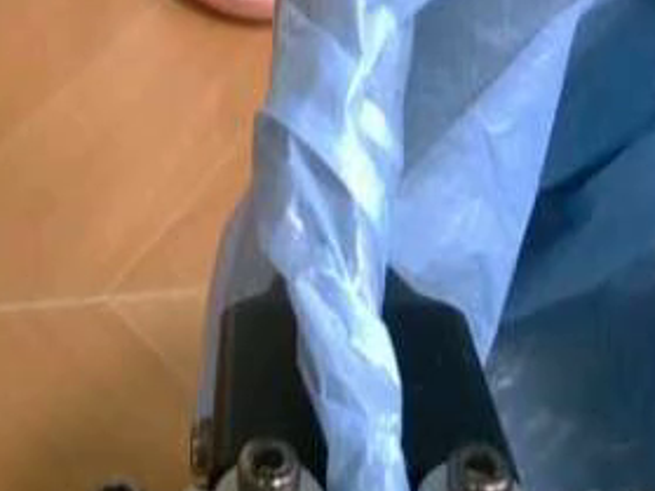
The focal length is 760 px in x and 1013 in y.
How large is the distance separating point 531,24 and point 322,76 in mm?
55

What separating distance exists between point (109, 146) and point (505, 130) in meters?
0.49

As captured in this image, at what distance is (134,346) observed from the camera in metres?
0.51

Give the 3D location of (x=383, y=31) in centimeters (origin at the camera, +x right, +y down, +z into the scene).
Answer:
(0.7, -2.0, 9.8)

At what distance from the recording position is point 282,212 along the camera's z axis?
9.5 centimetres

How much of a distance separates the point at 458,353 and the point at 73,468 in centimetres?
40.0

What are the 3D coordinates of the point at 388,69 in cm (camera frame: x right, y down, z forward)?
(0.8, -1.7, 10.0)

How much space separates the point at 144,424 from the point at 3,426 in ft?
0.30

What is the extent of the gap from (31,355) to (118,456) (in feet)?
0.27

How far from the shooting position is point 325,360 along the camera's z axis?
93mm

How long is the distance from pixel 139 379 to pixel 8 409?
0.09 meters

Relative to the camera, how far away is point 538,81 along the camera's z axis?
0.14 metres

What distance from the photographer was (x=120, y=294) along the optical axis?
52.5 cm

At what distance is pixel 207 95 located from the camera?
0.62 meters

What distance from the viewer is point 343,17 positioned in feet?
0.32

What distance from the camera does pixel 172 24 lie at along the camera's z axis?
0.66m

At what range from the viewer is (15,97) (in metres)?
0.60

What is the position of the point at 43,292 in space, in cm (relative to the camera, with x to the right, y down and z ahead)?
(-20.0, 2.5, 51.9)
